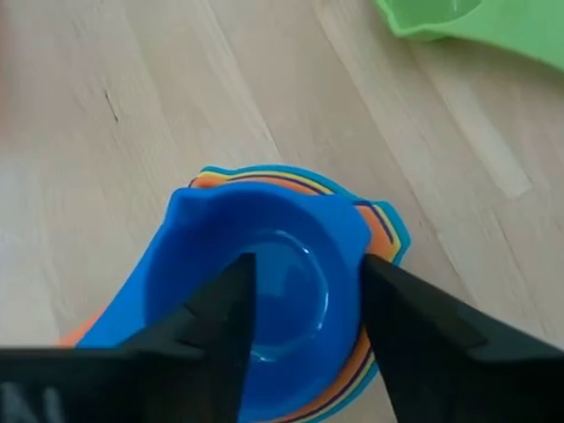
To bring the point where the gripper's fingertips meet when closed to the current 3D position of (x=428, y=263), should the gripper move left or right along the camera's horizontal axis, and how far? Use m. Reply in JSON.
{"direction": "right", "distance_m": 0.056}

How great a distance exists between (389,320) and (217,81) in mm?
160

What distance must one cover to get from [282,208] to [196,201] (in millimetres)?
25

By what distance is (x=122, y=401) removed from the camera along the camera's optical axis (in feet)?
0.115

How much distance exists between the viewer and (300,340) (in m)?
0.116

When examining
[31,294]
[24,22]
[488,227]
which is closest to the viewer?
[488,227]

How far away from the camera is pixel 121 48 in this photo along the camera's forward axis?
0.215 metres

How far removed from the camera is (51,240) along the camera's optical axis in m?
0.200

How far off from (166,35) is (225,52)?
3.8cm

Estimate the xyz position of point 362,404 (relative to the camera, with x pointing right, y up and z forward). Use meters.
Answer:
(0.034, -0.082, 0.162)

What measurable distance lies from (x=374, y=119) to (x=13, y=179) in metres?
0.199

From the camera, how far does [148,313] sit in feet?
0.344

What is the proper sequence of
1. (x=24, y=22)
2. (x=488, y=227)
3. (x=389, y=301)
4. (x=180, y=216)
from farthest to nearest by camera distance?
(x=24, y=22), (x=488, y=227), (x=180, y=216), (x=389, y=301)

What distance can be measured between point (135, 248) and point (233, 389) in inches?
5.33

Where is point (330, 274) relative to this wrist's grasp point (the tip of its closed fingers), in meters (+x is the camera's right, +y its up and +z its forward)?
(0.007, 0.000, 0.004)

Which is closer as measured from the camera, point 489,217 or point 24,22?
point 489,217

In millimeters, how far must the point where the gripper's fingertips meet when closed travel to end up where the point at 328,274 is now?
8

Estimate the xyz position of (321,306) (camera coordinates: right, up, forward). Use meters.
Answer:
(0.012, -0.029, 0.116)

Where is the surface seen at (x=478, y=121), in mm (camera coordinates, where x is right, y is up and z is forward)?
(90, 41, 177)

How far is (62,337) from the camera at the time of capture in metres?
0.188

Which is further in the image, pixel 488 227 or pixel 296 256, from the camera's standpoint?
pixel 488 227

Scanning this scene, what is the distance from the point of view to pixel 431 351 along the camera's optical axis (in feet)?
0.224

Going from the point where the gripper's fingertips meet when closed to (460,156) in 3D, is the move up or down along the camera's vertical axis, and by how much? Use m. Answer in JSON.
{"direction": "up", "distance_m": 0.043}

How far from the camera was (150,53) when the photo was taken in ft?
0.695

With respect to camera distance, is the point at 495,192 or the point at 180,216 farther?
the point at 495,192

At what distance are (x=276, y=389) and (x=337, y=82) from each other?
14.4cm

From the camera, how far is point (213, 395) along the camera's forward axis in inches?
2.30
